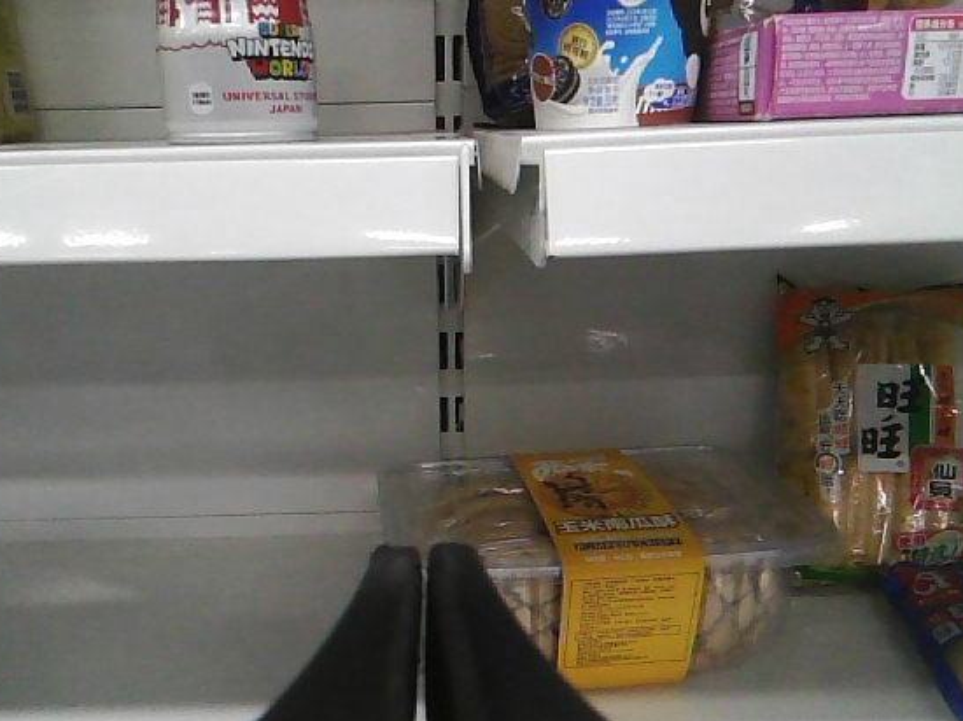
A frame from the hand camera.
<question>Could you estimate the x, y, z coordinates of the yellow label relative to the camera? I'd like them in millimeters, and the axes are x right, y down, z forward.</question>
<answer>104, 84, 430</answer>
